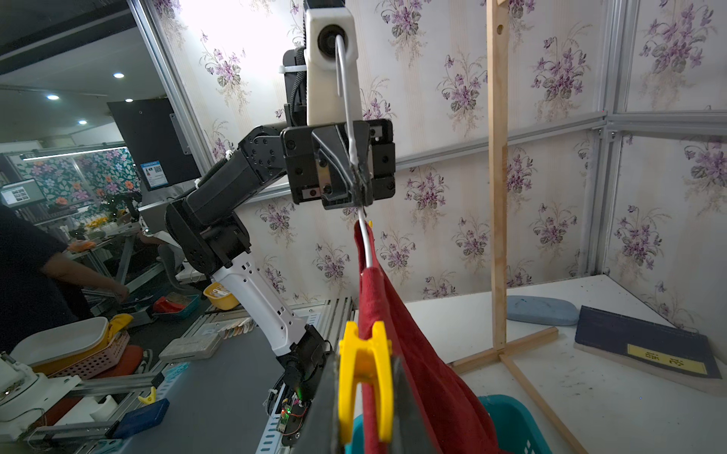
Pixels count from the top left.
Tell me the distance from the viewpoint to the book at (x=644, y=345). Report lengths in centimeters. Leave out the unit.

48.9

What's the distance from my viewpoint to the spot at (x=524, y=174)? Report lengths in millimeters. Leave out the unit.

682

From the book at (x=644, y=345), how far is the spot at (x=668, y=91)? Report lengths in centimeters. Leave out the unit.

46.0

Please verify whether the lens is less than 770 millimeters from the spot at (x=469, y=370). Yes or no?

Yes.

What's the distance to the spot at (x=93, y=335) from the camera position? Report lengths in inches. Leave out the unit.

38.8

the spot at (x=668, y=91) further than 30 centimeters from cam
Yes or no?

Yes.

